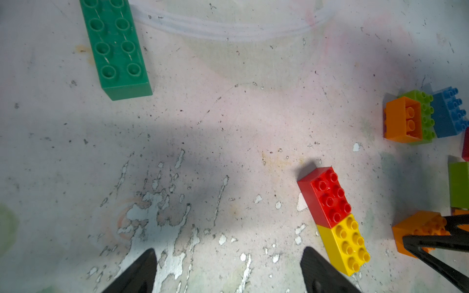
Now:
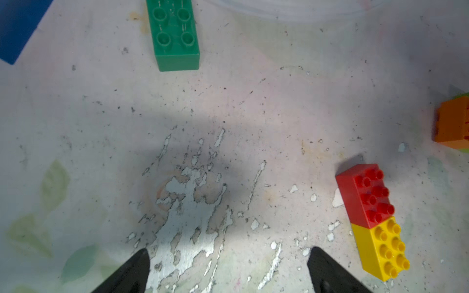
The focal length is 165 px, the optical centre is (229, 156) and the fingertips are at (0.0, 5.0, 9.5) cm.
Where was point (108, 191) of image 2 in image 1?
[64, 228]
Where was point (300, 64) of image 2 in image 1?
[254, 80]
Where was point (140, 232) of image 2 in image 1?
[102, 265]
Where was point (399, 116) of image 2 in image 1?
[351, 118]
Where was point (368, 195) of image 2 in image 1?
[325, 198]
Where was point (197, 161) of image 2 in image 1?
[157, 185]
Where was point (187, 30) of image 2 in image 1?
[133, 61]
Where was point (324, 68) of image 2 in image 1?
[277, 82]
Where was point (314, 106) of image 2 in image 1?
[271, 118]
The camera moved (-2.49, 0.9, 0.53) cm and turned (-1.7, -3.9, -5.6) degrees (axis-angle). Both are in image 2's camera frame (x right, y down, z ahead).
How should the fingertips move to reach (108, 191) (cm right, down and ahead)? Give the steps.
Match in image 1: (64, 228)
Lens distortion: small
With the camera's turn undone = (64, 228) rotated by (1.7, 3.9, 5.6) degrees = (81, 203)
Disparity in x = 81 - 108 = -27 px
Pixels from centre = 81 - 229 = -148 px
Depth = (focal length * move right - pixels from centre * move ahead) / disparity = (165 * (-2.49) - (-148) * 0.53) / (-27) = (-410.85 - (-78.44)) / (-27) = -332.41 / (-27) = 12.3 cm
Right of the camera = (x - centre x) * depth / focal length = (108 - 229) * 12.3 / 165 = -9.0 cm
Down from the camera = (y - centre y) * depth / focal length = (191 - 156) * 12.3 / 165 = 2.6 cm
From the fingertips = (right, down, depth) - fingertips = (-9.0, 2.6, 12.3) - (0.0, 5.0, 9.5) = (-9.0, -2.4, 2.8) cm
Between the fingers? no
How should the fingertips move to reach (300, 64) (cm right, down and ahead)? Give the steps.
Match in image 1: (254, 80)
Lens distortion: small
With the camera's turn undone = (254, 80) rotated by (1.7, 3.9, 5.6) degrees = (274, 76)
Disparity in x = 274 - 300 = -26 px
Pixels from centre = 274 - 229 = 45 px
Depth = (focal length * move right - pixels from centre * move ahead) / disparity = (165 * (-2.49) - 45 * 0.53) / (-26) = (-410.85 - 23.85) / (-26) = -434.7 / (-26) = 16.7 cm
Right of the camera ≈ 7.2 cm
Down from the camera ≈ -8.8 cm
From the fingertips = (right, down, depth) - fingertips = (7.2, -8.8, 16.7) - (0.0, 5.0, 9.5) = (7.2, -13.8, 7.2) cm
Between the fingers? no
